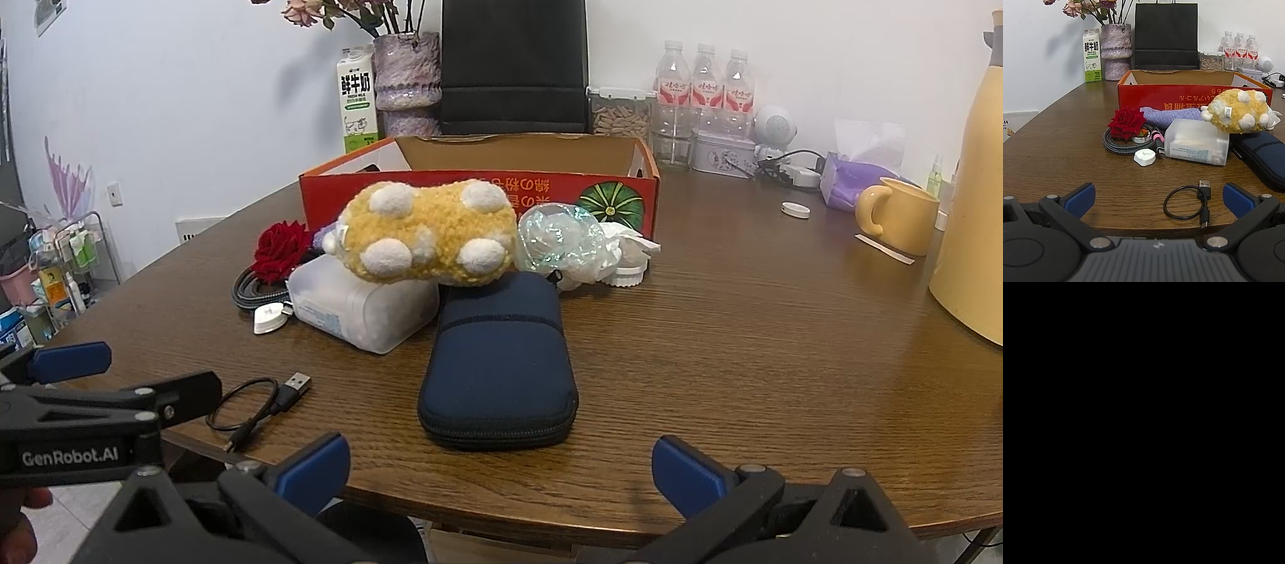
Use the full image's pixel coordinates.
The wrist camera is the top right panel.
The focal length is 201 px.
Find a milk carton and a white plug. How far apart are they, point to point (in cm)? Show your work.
Milk carton: at (1092, 56), depth ~ 77.2 cm
White plug: at (1144, 157), depth ~ 26.2 cm
Offset in the image plane ~ 45.0 cm
Depth offset = 77.2 - 26.2 = 51.0 cm
Distance = sqrt(offset in the image plane**2 + depth offset**2) = sqrt(45.0**2 + 51.0**2) = 68.0 cm
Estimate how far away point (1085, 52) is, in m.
0.758
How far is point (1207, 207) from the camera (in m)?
0.186
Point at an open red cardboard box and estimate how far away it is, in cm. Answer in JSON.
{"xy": [1161, 91], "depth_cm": 37.6}
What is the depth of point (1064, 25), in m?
0.790
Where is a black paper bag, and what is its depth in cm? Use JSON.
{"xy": [1165, 35], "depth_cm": 73.0}
